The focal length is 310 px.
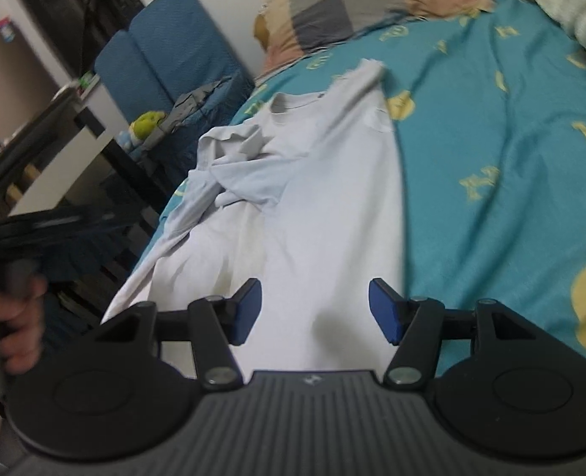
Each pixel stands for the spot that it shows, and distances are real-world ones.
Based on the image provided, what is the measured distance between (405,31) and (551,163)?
53.5cm

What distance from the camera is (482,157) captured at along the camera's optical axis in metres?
0.255

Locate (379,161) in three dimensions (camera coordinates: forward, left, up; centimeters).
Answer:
(29.5, -8.5, 7.5)

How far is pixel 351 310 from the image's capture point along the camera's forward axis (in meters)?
0.199

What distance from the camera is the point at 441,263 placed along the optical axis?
20.5 centimetres

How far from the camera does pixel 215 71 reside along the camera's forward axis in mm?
1192

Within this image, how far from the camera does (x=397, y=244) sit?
0.740ft

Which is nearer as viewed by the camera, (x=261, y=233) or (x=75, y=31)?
(x=261, y=233)

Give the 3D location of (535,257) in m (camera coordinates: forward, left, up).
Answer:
(0.177, -0.173, -0.018)

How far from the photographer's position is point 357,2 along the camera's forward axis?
0.666 m

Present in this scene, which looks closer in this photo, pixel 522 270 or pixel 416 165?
pixel 522 270

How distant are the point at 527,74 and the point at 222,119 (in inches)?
35.87

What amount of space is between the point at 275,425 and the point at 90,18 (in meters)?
2.011

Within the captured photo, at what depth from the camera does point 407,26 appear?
58.6 cm

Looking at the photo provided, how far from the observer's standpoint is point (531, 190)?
210mm

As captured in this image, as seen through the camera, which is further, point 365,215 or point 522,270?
point 365,215

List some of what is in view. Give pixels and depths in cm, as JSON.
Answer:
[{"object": "shirt", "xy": [309, 202], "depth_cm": 30.4}]

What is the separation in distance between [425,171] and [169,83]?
4.373 feet
